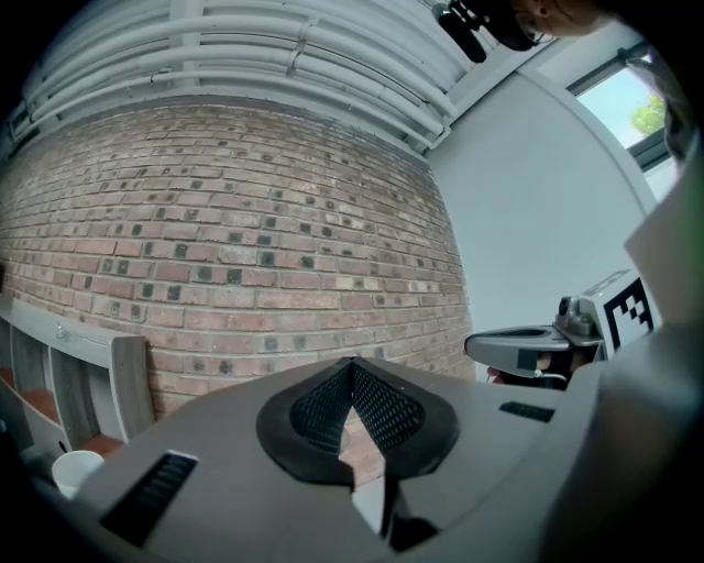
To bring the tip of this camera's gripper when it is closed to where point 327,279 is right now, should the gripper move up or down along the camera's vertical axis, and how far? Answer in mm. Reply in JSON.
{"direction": "up", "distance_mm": 48}

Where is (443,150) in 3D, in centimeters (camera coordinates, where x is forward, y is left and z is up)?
(101.6, -74.8, 101.5)

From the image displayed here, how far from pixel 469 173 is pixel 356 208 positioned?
0.920 metres

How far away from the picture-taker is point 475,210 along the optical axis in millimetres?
855

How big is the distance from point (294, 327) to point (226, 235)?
1.049 feet

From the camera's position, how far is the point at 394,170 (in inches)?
33.88

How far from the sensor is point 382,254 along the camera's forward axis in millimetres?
632

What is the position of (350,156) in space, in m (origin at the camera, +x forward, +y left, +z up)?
(0.717, -0.006, 0.603)

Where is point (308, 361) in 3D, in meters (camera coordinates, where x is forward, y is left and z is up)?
(0.416, 0.110, -0.226)

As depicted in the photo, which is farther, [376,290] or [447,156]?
[447,156]

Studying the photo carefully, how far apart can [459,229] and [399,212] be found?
520 mm

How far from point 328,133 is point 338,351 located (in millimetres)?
1003

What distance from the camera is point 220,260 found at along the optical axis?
1.236 feet

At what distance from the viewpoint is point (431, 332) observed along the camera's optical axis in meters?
0.655

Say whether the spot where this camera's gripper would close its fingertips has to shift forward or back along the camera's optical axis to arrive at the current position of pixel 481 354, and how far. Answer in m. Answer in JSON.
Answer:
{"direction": "forward", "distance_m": 0.021}

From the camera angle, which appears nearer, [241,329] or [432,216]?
[241,329]

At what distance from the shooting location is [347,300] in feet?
1.691

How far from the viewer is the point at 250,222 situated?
0.436 meters

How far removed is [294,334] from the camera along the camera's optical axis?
0.420 m

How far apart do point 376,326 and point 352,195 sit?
522 millimetres

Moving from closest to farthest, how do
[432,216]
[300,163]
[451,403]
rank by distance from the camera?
1. [451,403]
2. [300,163]
3. [432,216]

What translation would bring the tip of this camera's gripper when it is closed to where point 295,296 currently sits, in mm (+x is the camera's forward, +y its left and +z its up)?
(338, 158, 3)

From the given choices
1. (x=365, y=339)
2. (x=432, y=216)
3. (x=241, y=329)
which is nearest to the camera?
(x=241, y=329)

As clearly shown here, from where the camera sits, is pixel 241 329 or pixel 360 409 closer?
pixel 360 409

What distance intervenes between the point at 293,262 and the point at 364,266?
9.58 inches

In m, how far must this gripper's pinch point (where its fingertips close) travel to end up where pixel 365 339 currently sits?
0.428

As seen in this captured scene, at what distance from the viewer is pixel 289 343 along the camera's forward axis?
16.09 inches
